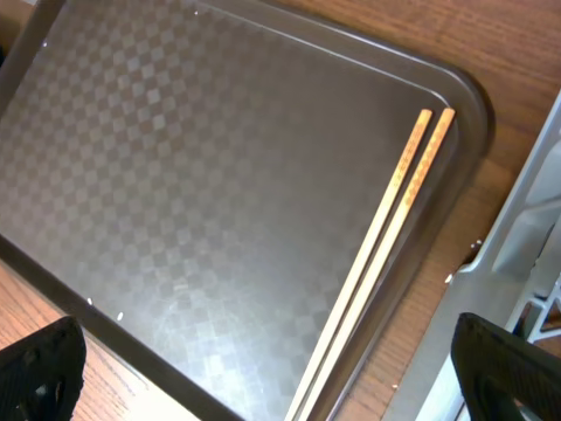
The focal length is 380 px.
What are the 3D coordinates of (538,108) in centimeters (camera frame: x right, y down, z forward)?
(17.1, -6.8, 25.9)

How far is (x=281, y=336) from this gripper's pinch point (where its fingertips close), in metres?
0.187

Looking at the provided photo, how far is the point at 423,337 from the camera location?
25.5cm

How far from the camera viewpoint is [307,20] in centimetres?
29.5

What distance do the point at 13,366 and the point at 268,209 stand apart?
0.226 meters

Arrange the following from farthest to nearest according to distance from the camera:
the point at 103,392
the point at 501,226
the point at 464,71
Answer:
1. the point at 103,392
2. the point at 464,71
3. the point at 501,226

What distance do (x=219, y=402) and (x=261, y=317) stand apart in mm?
71

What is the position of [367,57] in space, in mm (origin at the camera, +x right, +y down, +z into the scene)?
(64, -113, 283)

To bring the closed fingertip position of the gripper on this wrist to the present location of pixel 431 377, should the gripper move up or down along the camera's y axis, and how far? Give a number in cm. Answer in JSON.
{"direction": "down", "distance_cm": 5.5}

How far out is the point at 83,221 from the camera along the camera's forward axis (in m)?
0.321

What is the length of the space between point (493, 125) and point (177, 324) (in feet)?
0.885

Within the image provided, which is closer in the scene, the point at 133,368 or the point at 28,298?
the point at 133,368

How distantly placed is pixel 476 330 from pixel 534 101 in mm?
234

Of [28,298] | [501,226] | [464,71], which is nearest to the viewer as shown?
[501,226]

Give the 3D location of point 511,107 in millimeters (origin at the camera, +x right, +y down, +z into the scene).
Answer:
(155, -70, 262)

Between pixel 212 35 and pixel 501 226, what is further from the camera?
pixel 212 35

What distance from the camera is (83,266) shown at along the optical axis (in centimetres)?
31.6

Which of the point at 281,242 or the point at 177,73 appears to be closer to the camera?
the point at 281,242

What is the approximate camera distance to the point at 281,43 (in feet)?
0.991

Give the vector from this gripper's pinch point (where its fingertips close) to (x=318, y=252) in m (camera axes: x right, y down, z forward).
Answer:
(0.032, -0.005, 0.181)

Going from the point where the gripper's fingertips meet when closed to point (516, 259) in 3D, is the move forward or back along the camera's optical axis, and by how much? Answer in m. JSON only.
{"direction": "forward", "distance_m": 0.091}

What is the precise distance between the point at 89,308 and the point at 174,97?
19.1 centimetres

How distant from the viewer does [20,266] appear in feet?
1.069

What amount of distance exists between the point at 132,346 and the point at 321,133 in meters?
0.223

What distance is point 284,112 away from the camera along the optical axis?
294 millimetres

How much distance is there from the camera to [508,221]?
0.666ft

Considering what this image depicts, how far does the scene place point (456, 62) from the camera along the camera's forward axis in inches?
10.76
